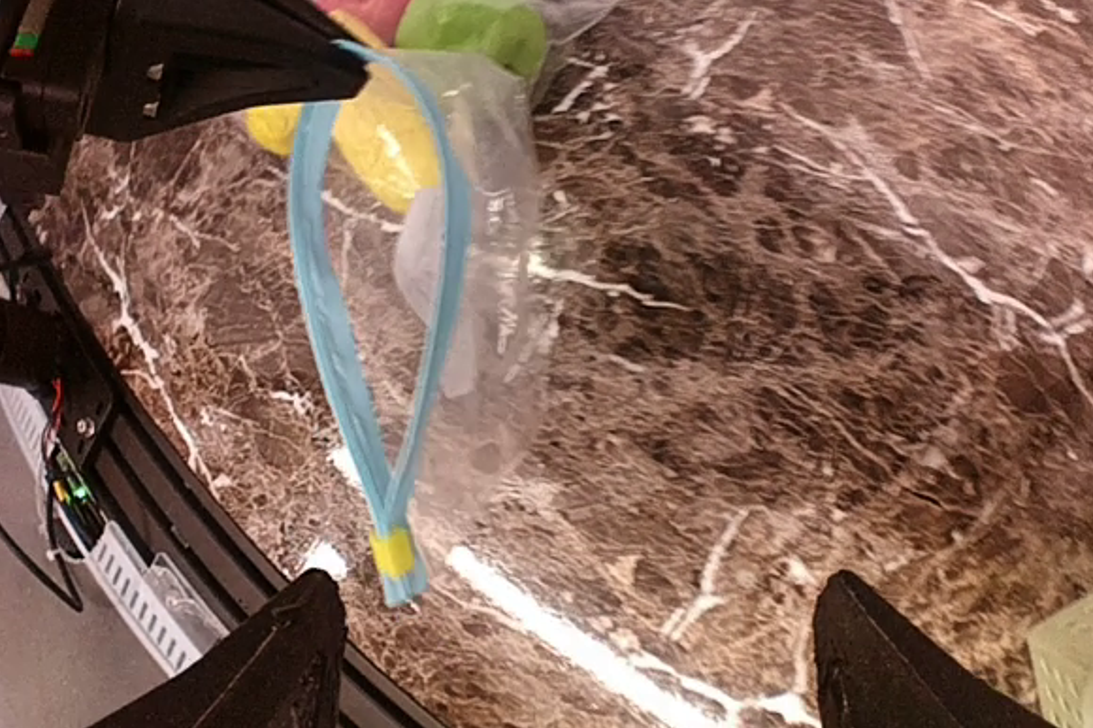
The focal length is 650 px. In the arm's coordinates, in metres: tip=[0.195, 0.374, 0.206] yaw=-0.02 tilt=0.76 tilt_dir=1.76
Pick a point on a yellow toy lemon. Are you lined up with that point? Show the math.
Yellow toy lemon: at (383, 136)
Where the gripper would land if lowered straight down: (664, 522)
Error right in the image ~ -0.118 m
Error up in the image ~ 0.172 m
Image right, in the arm's axes = (cos(yaw), sin(yaw)) = (cos(-0.02), sin(-0.02)) = (1.000, -0.020)
Image up, in the arm's axes = (-sin(yaw), cos(yaw)) = (0.020, 1.000)
Move = error right * image right + error up * image up = -0.118 * (1.000, -0.020) + 0.172 * (0.020, 1.000) = (-0.115, 0.174) m
Target = tip + move = (0.195, 0.374) + (-0.115, 0.174) = (0.080, 0.548) m
Distance to move = sqrt((-0.115)**2 + 0.174**2) = 0.209 m
Lined up (within 0.02 m)? 0.209 >= 0.02, so no
